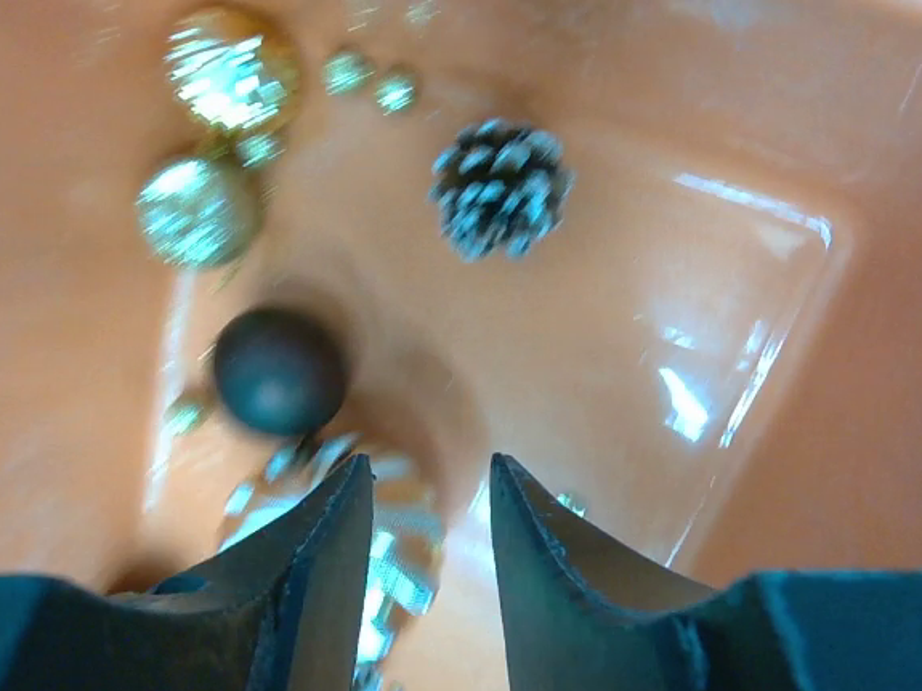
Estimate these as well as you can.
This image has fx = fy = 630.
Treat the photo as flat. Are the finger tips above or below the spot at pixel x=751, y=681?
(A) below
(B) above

(B)

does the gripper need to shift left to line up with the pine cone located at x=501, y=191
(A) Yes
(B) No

(B)

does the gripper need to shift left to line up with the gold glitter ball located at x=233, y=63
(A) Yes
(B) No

(A)

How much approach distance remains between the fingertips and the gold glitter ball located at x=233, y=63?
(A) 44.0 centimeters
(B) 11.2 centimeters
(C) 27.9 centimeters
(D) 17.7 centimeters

(B)

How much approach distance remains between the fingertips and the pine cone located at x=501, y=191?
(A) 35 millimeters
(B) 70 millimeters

(B)

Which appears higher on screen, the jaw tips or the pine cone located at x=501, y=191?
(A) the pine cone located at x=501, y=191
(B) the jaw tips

(A)

